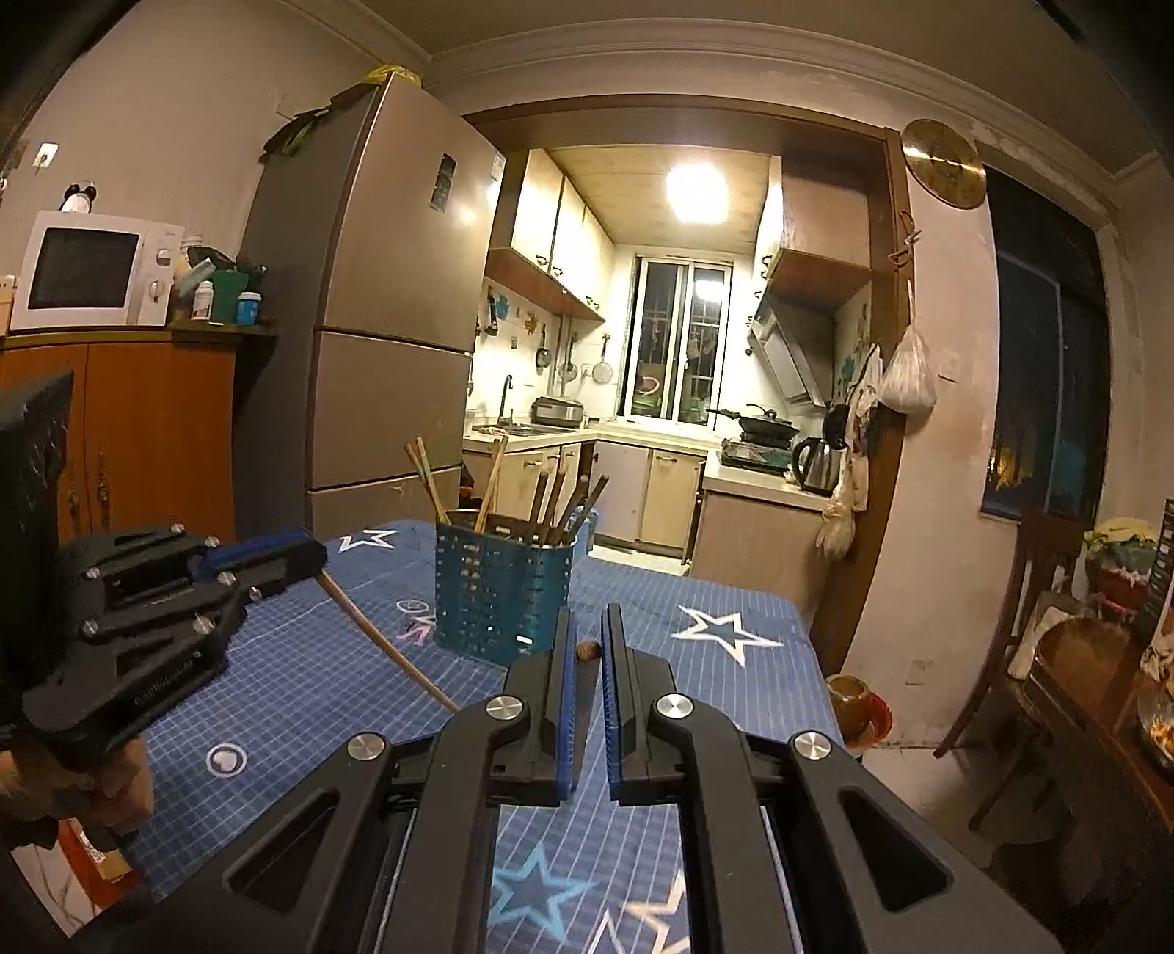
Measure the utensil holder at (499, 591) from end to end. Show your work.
True size ≈ 15.3 cm
Edge pixels: (484, 660), (509, 517)
Size in the image = √((509 − 484)² + (660 − 517)²) = 145 px
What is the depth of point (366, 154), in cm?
69.6
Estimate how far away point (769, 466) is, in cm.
197.5
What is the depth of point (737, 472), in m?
1.76
